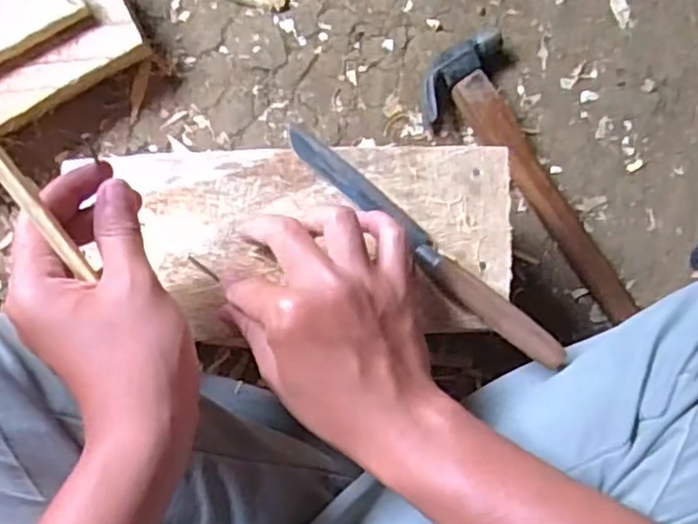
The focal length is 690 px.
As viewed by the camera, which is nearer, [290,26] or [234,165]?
[234,165]

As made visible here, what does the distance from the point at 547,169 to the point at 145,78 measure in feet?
1.084

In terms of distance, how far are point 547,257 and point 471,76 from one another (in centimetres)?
15.9

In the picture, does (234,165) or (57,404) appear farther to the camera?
(234,165)

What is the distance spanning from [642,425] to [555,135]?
0.308 meters

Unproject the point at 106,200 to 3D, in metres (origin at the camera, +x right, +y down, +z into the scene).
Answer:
(-0.118, -0.029, 0.352)

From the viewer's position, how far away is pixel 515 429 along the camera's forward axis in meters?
0.390

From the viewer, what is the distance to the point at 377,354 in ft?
1.131

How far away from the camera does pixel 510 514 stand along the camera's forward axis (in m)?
0.300

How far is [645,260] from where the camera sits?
57.2 centimetres

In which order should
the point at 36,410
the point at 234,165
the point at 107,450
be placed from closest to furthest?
1. the point at 107,450
2. the point at 36,410
3. the point at 234,165

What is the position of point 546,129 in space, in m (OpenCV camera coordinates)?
(0.169, -0.111, 0.583)

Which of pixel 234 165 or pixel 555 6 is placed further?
pixel 555 6

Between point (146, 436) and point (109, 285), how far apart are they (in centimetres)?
7.3

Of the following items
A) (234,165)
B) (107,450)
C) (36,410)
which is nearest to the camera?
(107,450)

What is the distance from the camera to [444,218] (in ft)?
1.408

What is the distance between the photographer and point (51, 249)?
33.5 centimetres

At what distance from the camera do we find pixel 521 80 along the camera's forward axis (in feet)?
1.929

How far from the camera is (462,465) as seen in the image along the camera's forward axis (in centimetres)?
31.6

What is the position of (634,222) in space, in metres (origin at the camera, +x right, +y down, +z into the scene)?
(0.245, -0.033, 0.577)

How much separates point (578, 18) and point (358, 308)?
39.7cm

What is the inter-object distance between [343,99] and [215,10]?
0.401ft

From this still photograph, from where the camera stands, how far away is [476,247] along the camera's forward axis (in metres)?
0.427
